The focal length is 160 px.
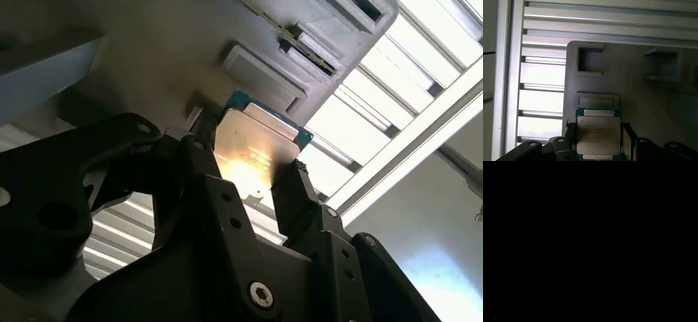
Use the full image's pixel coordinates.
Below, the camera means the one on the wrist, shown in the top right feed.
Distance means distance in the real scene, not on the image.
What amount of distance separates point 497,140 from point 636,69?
0.226 meters

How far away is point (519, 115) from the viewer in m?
0.234

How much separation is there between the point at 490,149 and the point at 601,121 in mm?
1244

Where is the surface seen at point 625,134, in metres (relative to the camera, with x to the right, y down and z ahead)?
(0.031, 0.048, 0.144)

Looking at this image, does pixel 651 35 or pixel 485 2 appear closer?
pixel 651 35

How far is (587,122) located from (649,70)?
4.87 inches

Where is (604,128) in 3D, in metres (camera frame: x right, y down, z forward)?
(0.013, 0.046, 0.155)

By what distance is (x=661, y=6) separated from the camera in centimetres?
22.9

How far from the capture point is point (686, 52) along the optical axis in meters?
0.227

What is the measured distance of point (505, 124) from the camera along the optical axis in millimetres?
235

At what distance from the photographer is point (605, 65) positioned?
225 millimetres

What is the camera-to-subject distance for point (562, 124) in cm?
23.1

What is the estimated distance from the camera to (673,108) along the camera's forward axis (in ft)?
0.697

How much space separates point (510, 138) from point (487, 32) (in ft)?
3.563

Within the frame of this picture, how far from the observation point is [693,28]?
0.760 ft

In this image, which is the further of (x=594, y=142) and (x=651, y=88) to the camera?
(x=651, y=88)

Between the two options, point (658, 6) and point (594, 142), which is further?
point (658, 6)
